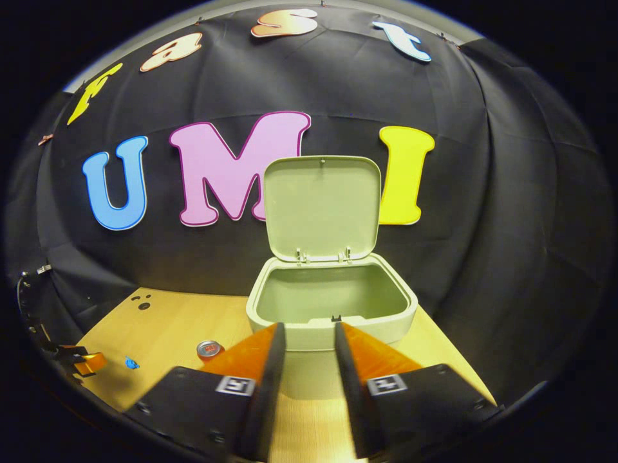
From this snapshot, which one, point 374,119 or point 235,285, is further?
point 235,285

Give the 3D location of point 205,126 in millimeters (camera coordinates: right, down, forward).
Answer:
(-246, -287, 384)

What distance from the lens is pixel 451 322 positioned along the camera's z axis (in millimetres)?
563

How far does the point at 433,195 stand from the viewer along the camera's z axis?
480 millimetres

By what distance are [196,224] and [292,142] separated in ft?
1.112

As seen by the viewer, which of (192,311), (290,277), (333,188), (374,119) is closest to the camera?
(333,188)

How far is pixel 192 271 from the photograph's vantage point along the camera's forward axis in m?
0.581

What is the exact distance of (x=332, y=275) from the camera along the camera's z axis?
1.184 feet

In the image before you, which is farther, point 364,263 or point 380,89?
point 380,89

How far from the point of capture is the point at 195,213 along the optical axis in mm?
478

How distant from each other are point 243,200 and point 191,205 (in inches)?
5.78

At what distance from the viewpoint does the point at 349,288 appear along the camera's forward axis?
0.379 meters

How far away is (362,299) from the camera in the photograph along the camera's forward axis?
14.94 inches

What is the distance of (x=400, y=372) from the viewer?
0.216 feet

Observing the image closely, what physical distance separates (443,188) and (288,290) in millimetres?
499

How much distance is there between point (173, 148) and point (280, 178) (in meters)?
0.341

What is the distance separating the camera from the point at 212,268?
57.4cm

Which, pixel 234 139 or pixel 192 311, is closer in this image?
pixel 234 139

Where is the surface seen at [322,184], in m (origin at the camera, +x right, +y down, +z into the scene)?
(0.021, -0.085, 0.318)

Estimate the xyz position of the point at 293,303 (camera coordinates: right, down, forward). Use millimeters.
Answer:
(-30, 162, 384)

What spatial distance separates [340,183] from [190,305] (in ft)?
2.187

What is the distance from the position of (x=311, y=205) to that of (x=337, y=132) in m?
0.236

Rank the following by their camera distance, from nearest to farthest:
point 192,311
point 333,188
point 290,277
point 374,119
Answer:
1. point 333,188
2. point 290,277
3. point 374,119
4. point 192,311
